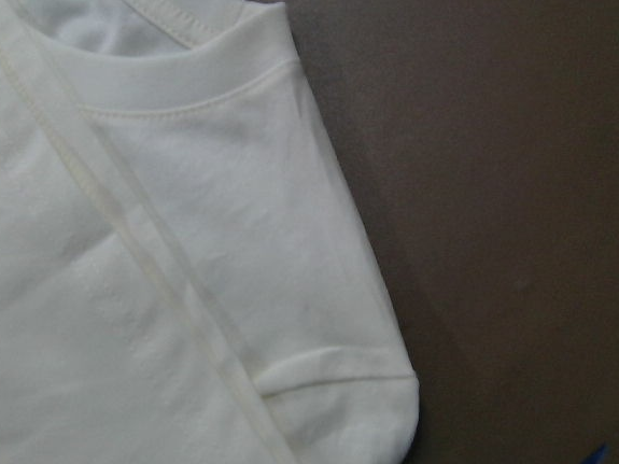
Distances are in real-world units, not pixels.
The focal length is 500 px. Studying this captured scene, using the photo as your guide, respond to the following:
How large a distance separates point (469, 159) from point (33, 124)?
15.7 centimetres

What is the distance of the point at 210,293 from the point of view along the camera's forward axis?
0.168m

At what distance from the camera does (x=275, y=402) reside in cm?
15.8

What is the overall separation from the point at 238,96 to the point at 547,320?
13.1 centimetres

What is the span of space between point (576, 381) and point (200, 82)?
0.536 ft

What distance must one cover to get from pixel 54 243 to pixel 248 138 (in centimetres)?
7.7

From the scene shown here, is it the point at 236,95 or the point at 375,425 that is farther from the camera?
the point at 236,95

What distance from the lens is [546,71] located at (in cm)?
17.9

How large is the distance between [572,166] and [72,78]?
0.181 metres

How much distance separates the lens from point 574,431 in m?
0.158

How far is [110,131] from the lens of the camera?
0.178m

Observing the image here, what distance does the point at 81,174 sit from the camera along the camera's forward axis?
6.95 inches

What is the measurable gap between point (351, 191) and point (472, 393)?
0.078 metres

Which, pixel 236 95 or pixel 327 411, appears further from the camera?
pixel 236 95

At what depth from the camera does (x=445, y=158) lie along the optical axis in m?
0.175

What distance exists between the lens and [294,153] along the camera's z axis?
174 millimetres

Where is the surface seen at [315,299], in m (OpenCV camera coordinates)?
(0.002, 0.023, 0.166)

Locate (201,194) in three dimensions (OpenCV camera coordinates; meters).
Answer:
(-0.037, -0.013, 0.173)

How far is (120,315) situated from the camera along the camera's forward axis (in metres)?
0.168

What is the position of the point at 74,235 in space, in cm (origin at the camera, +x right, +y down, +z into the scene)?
(-8.1, 0.1, 17.3)

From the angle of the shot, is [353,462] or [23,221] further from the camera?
[23,221]
